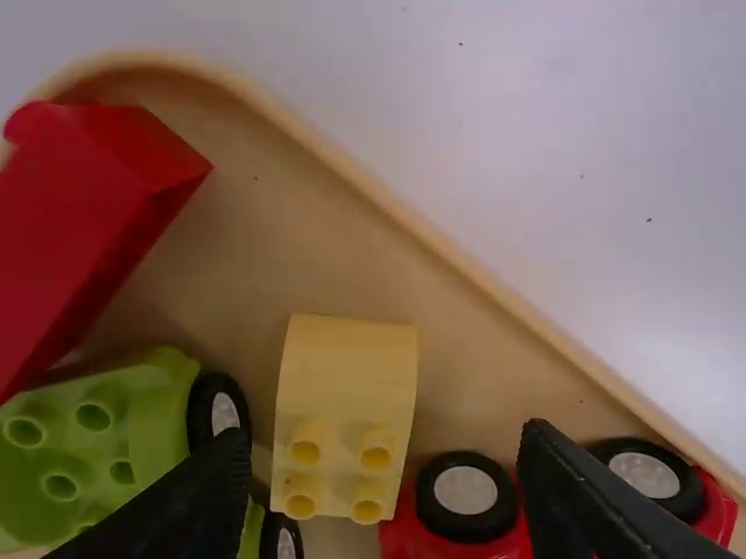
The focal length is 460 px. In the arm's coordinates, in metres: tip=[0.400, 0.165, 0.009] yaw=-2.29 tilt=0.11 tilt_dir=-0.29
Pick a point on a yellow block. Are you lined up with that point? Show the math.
Yellow block: at (347, 391)
Going straight down, the gripper lands at: (387, 411)
Gap right in the picture ≈ -0.009 m
Gap up in the picture ≈ 0.006 m
Picture right, in the arm's axes = (cos(yaw), sin(yaw)) = (cos(-2.29), sin(-2.29)) = (-0.659, -0.752)
Picture up, in the arm's axes = (-sin(yaw), cos(yaw)) = (0.752, -0.659)
Move = gap right × picture right + gap up × picture up = -0.009 × (-0.659, -0.752) + 0.006 × (0.752, -0.659) = (0.010, 0.003) m
Target = tip + move = (0.400, 0.165) + (0.010, 0.003) = (0.410, 0.168) m
Length of the move = √(0.010² + 0.003²) = 0.010 m
Lined up (within 0.02 m)? 0.010 < 0.02, so yes
